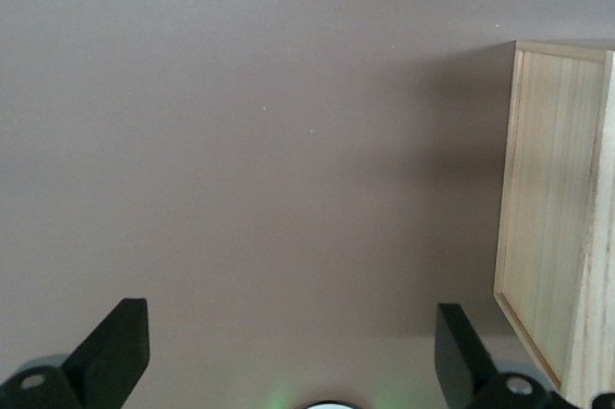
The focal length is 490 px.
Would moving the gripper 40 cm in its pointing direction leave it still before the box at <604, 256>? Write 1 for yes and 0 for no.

0

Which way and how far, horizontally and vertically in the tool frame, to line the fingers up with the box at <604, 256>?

Shift 10.2 in right and 2.3 in down.

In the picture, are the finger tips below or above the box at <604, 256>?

In the picture, the finger tips are below the box at <604, 256>.

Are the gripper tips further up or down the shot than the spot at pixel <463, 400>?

In the shot, the gripper tips appear further up.

